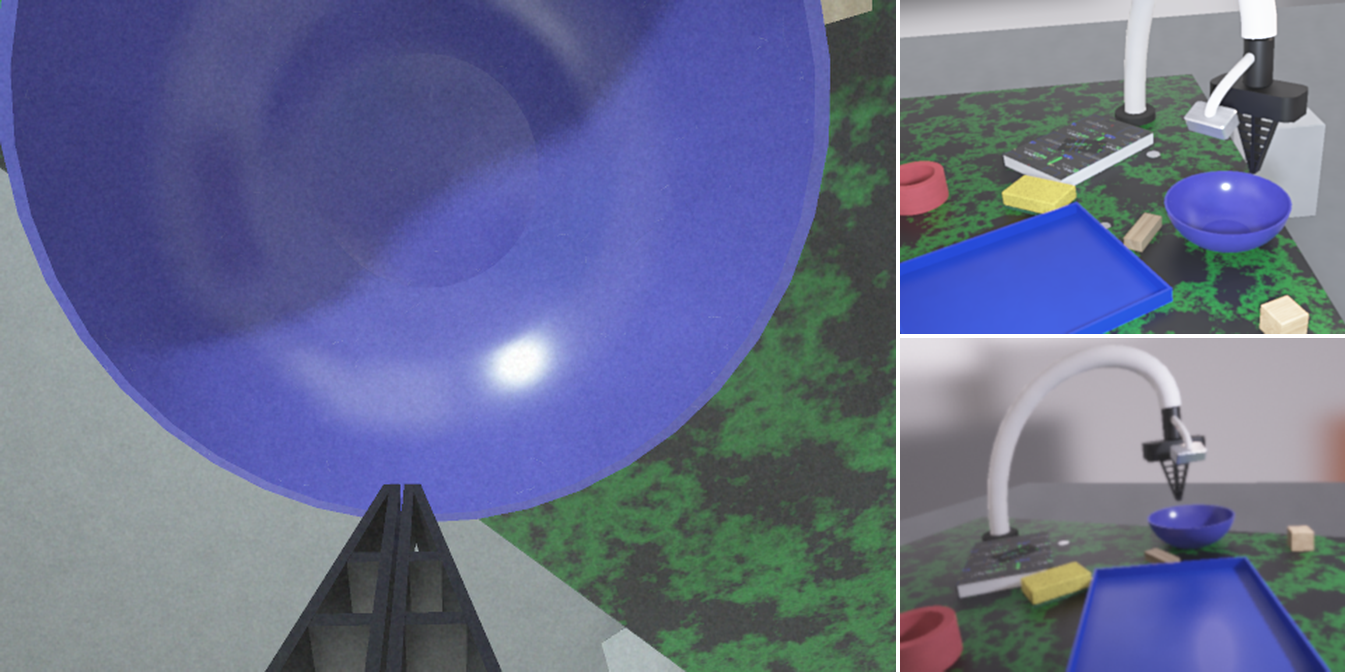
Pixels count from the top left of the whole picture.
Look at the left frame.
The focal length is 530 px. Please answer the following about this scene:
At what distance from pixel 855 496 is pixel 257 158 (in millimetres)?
271

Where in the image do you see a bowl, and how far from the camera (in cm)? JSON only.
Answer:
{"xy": [416, 222], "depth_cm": 17.7}

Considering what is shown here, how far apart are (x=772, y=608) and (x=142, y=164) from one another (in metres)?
0.32

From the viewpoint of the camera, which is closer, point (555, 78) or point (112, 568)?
point (555, 78)

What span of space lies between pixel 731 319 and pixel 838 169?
0.268 feet

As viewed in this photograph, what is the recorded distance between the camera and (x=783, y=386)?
0.676 ft

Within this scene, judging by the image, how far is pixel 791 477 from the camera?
0.734 ft

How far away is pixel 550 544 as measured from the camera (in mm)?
240

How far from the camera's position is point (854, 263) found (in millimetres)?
186

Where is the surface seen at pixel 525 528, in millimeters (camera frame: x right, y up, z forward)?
(34, -85, 236)

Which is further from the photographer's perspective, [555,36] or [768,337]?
[768,337]

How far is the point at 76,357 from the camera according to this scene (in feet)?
3.45

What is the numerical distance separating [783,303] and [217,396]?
0.19 metres

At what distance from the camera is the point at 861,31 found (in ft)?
0.52

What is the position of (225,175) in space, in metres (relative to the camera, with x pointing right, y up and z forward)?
(-0.068, 0.049, 0.161)

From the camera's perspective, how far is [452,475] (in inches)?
6.52

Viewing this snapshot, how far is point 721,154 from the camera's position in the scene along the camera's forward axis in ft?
0.45

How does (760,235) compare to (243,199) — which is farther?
(243,199)
